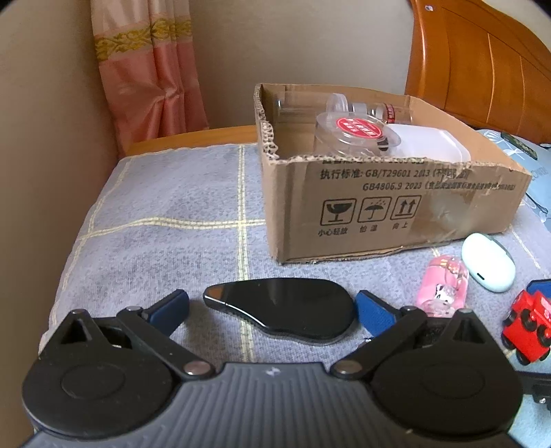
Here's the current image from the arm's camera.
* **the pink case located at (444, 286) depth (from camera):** 13 centimeters
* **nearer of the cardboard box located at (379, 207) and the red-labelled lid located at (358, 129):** the cardboard box
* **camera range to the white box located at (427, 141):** 21 centimeters
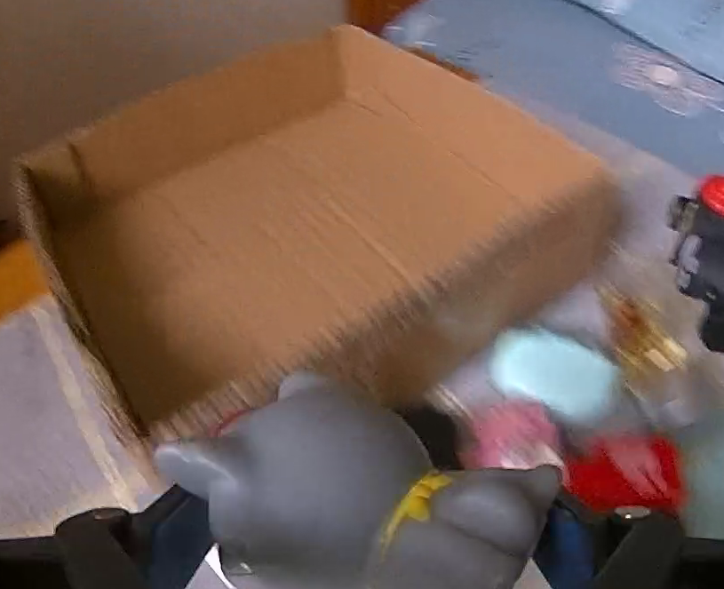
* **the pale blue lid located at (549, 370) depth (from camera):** 29 centimeters
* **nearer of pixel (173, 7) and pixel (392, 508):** pixel (392, 508)
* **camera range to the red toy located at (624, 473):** 24 centimeters
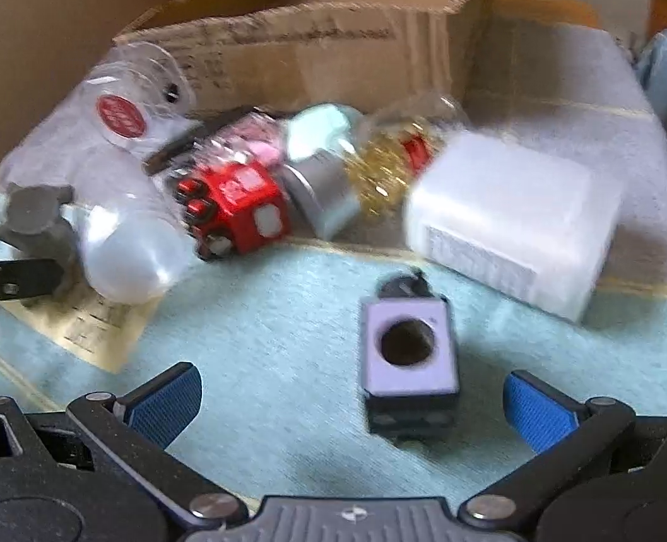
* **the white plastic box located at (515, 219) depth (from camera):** 17 centimeters
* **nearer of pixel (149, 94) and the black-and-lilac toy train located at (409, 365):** the black-and-lilac toy train located at (409, 365)
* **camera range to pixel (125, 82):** 28 centimeters
